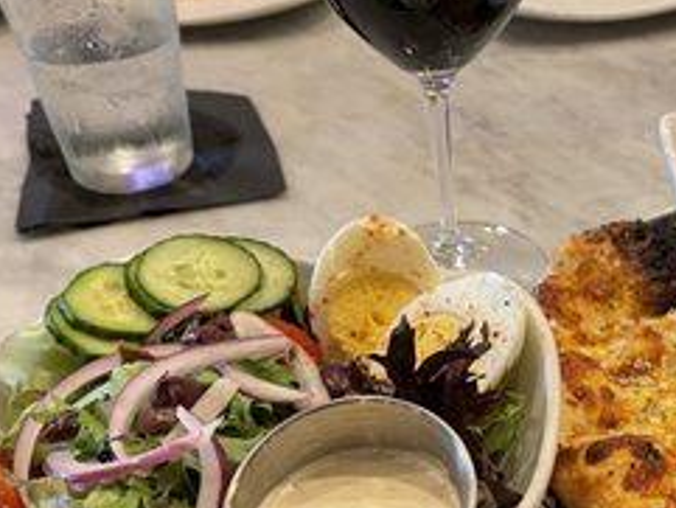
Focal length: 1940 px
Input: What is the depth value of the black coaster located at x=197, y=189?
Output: Approximately 79.0cm.
